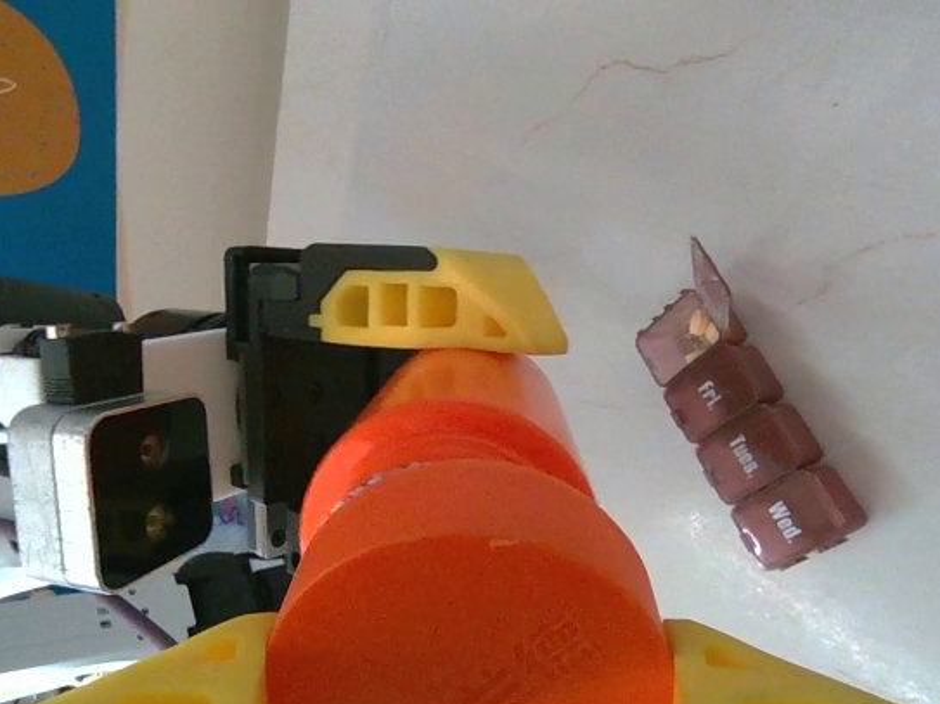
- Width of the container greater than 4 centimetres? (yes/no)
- No.
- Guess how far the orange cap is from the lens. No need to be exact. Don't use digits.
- Eight centimetres.
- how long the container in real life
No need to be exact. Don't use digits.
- Four centimetres.
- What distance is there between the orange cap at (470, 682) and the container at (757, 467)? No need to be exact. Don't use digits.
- Twenty-two centimetres.
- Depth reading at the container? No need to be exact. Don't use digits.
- Twenty-six centimetres.
